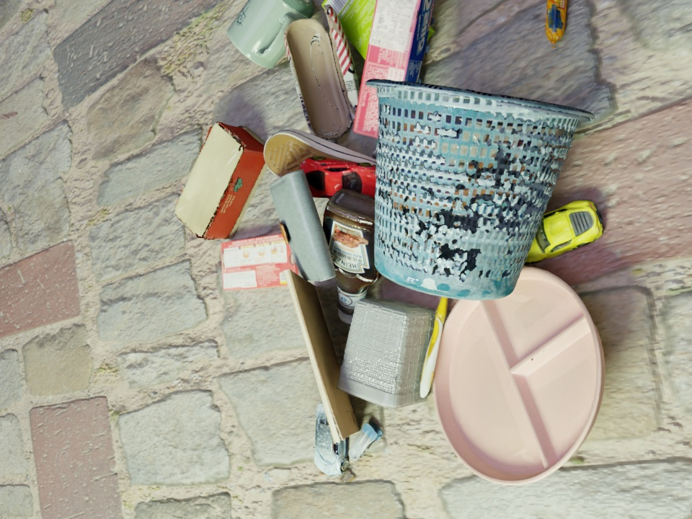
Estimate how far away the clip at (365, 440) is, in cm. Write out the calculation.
Edge pixels: (349, 459), (380, 428)
Actual size parallel to the image plane ≈ 5.8 cm
Apparent size = sqrt((380 - 349)^2 + (459 - 428)^2) = 44 px
Focal length ≈ 660 px
Distance from the camera = focal length * actual size / apparent size = 660 * 5.8 / 44 = 87.0 cm
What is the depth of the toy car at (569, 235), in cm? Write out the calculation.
Edge pixels: (526, 258), (603, 227)
Actual size parallel to the image plane ≈ 9.0 cm
Apparent size = sqrt((603 - 526)^2 + (258 - 227)^2) = 83 px
Distance from the camera = focal length * actual size / apparent size = 660 * 9.0 / 83 = 71.6 cm
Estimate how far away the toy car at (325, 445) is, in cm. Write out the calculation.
Edge pixels: (323, 405), (323, 473)
Actual size parallel to the image plane ≈ 9.3 cm
Apparent size = 473 - 405 = 68 px
Distance from the camera = focal length * actual size / apparent size = 660 * 9.3 / 68 = 90.3 cm
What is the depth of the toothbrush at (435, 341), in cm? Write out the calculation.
Edge pixels: (444, 296), (422, 397)
Actual size parallel to the image plane ≈ 12.4 cm
Apparent size = sqrt((444 - 422)^2 + (397 - 296)^2) = 103 px
Distance from the camera = focal length * actual size / apparent size = 660 * 12.4 / 103 = 79.5 cm
